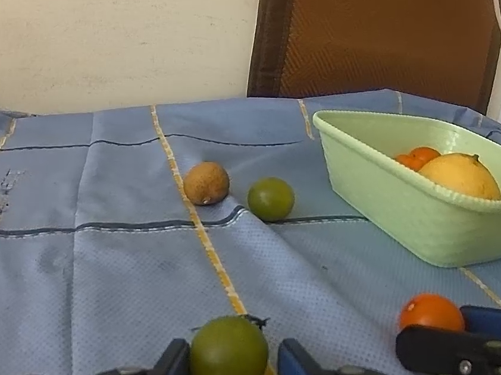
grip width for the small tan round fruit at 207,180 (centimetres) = 2.8
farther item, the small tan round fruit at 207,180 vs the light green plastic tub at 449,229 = small tan round fruit
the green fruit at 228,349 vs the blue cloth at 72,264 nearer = green fruit
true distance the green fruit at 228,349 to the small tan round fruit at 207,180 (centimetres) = 15.4
